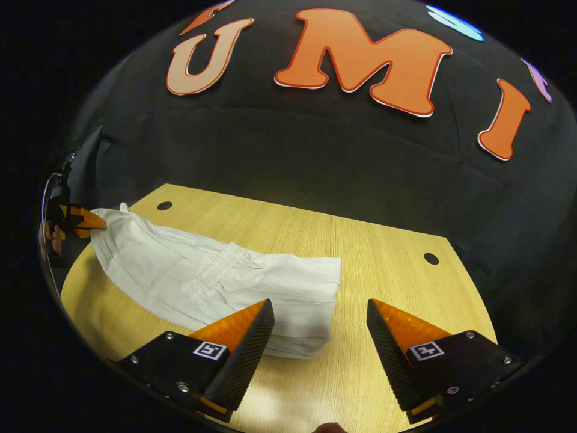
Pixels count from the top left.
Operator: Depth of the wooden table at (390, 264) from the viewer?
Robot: approx. 0.433m
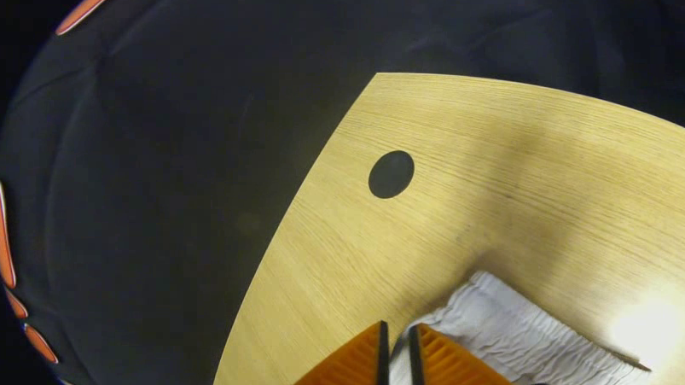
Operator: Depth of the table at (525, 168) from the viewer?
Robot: approx. 0.175m
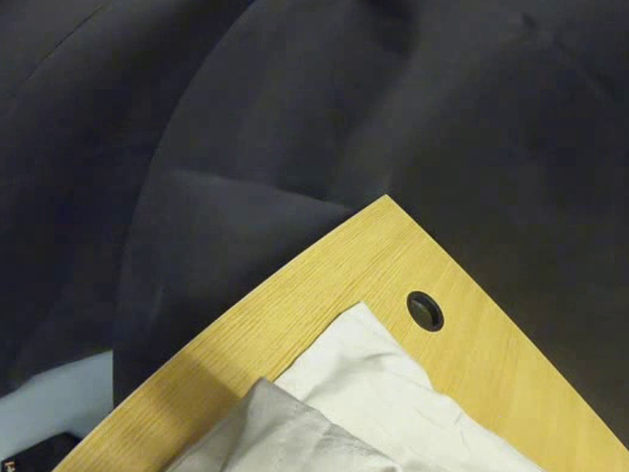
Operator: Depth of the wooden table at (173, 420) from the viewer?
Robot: approx. 0.223m
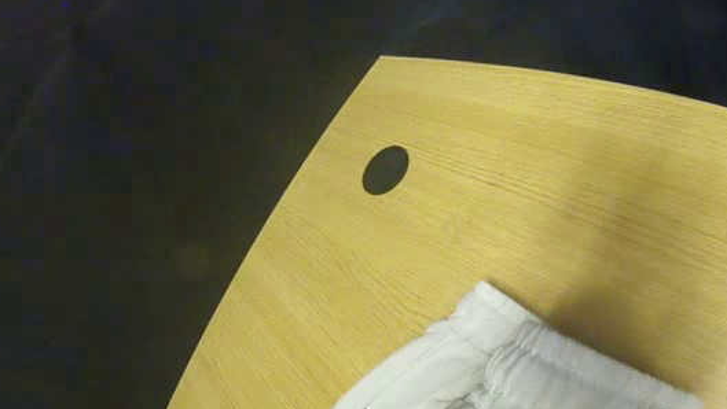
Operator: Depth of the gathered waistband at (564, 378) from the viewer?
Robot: approx. 0.192m
